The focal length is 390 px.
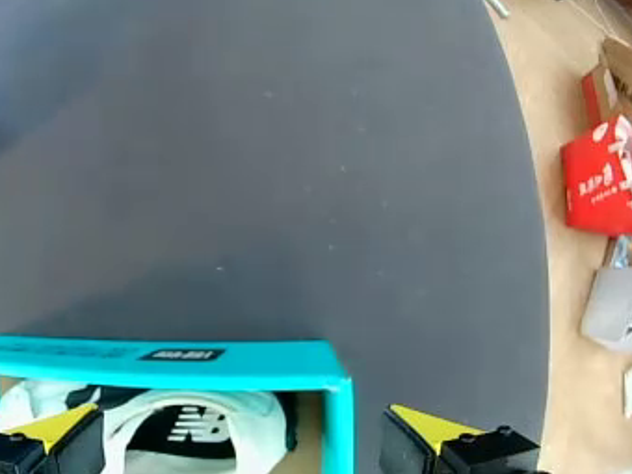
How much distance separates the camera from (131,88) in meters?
0.36

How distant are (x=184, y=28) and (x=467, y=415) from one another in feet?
1.61

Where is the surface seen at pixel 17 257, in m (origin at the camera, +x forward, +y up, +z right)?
(0.330, -0.017, -0.314)

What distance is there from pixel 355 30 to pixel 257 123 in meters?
0.15

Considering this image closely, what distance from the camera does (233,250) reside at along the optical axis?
0.34m

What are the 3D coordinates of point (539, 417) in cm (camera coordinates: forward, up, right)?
(33.5, -17.9, 24.6)

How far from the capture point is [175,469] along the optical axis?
0.810ft

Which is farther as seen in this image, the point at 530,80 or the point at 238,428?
the point at 530,80

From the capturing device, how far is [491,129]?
37.1 cm

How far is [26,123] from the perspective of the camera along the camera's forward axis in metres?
0.35

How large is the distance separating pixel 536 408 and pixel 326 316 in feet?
0.82

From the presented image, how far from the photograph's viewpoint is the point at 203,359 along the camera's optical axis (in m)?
0.25

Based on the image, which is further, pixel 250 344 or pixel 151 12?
pixel 151 12

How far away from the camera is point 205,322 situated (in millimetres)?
332

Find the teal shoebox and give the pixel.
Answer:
[157,359]

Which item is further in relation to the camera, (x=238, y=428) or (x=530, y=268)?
(x=530, y=268)

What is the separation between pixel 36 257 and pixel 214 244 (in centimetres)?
19.7

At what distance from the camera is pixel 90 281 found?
0.33 meters
